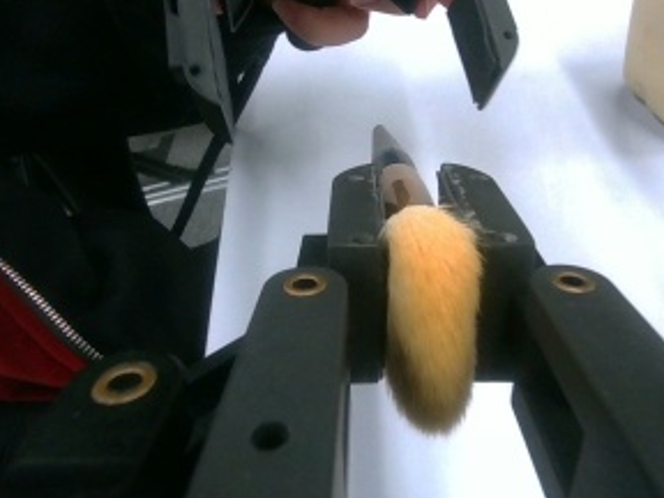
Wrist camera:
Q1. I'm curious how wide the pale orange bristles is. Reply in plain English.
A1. Width-wise, the pale orange bristles comes in at 0.013 meters.

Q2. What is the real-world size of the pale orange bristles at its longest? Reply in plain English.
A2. Tip to tip, the pale orange bristles measures about 0.035 meters.

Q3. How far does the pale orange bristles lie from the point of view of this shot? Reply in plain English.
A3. Along the camera's viewing axis, the pale orange bristles is 0.072 meters out.

